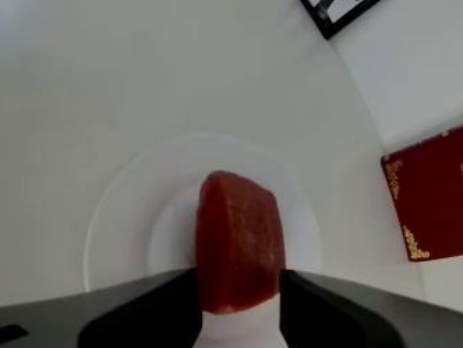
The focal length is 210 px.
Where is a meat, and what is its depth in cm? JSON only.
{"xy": [240, 236], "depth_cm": 9.5}
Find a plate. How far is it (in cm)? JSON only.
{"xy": [110, 222], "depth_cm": 9.1}
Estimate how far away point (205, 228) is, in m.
0.10
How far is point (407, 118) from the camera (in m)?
0.29
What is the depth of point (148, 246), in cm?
9.9
